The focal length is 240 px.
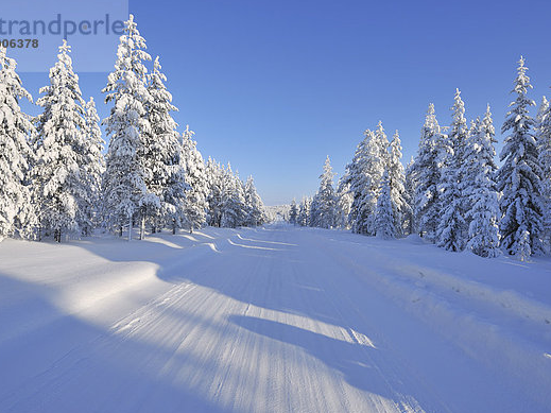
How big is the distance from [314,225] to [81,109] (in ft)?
190

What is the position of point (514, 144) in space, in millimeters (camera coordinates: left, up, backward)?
(-17509, 4507, -16677)

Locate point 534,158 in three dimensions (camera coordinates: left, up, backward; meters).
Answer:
(-18.80, 3.46, -16.44)

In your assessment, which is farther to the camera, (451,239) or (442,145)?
(442,145)

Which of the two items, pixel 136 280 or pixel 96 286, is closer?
pixel 96 286

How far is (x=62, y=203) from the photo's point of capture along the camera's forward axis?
56.7 feet

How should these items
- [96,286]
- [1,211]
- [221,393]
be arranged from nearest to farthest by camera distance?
1. [221,393]
2. [96,286]
3. [1,211]

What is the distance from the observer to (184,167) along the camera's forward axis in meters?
24.6

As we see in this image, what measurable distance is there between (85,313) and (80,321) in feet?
1.25

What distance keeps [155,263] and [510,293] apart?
10907 mm

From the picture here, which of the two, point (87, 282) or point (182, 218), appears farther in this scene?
point (182, 218)

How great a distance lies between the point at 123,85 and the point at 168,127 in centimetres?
374

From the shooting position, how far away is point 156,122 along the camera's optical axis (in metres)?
19.3

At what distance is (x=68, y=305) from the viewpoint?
535 cm

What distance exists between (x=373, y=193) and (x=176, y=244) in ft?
73.8

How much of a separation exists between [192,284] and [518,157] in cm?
2262

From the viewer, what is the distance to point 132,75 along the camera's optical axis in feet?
55.4

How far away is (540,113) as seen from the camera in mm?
23584

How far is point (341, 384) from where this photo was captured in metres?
2.96

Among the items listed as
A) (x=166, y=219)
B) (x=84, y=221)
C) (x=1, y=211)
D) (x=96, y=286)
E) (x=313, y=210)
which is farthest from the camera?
(x=313, y=210)

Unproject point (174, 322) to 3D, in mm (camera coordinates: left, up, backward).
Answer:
(1926, -2232, -4741)

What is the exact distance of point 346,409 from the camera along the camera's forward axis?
258 centimetres

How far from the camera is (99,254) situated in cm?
1210
